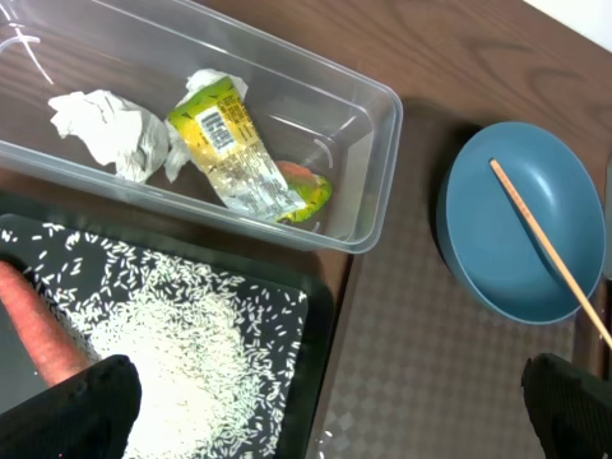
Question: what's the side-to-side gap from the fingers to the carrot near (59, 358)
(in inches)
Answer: 7.3 in to the left, roughly.

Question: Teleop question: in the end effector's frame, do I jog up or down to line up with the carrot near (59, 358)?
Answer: The gripper should go down.

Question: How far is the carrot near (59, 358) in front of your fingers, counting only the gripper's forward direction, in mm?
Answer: Close to 142 mm.

